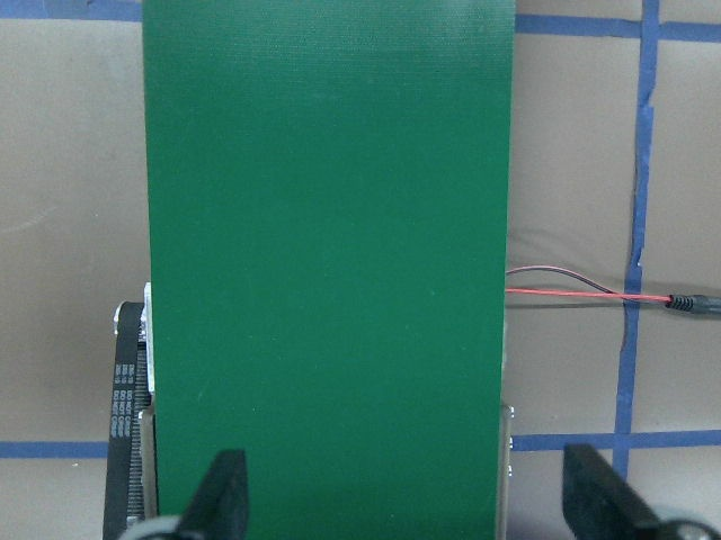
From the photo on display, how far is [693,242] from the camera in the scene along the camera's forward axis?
300 millimetres

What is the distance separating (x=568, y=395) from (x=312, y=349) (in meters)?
0.170

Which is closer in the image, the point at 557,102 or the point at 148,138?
the point at 148,138

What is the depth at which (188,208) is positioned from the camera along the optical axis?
212 mm

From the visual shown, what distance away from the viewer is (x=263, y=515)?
0.759 feet

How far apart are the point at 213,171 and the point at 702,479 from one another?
0.333 metres

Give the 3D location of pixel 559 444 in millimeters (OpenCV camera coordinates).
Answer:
(116, 104, 310)

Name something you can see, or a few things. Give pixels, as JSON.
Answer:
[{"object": "red wire", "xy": [587, 295]}]

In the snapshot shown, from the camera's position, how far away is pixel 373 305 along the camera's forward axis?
0.221 meters

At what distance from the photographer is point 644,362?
30.7cm

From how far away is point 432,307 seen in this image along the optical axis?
0.222m

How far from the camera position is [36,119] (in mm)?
274

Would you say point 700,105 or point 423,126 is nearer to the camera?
point 423,126

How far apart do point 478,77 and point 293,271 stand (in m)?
0.109

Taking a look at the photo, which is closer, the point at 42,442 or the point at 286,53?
the point at 286,53

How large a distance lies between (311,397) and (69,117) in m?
0.196

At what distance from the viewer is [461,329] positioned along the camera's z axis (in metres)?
0.223

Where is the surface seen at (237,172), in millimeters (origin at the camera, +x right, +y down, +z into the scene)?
(-51, -39, 212)
